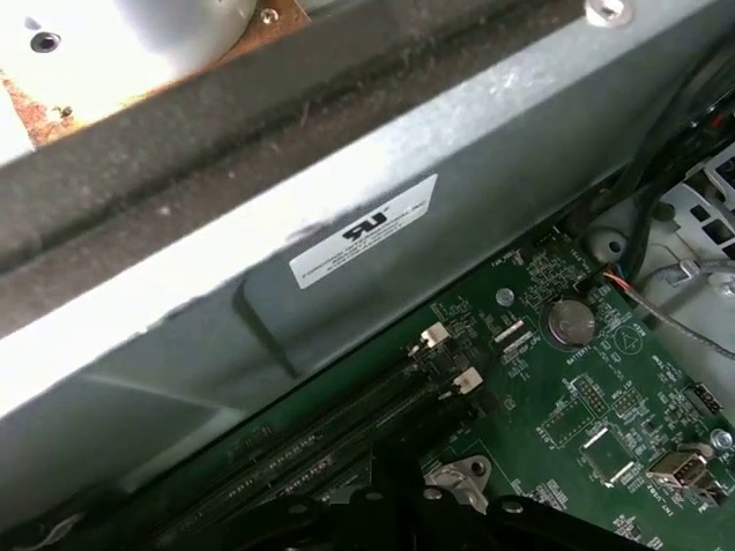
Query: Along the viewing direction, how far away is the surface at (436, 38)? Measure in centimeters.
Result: 4.5cm
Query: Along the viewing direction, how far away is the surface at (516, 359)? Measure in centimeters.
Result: 18.7cm
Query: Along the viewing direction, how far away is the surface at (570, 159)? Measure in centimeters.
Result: 14.0cm
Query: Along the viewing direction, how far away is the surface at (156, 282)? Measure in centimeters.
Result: 3.6cm
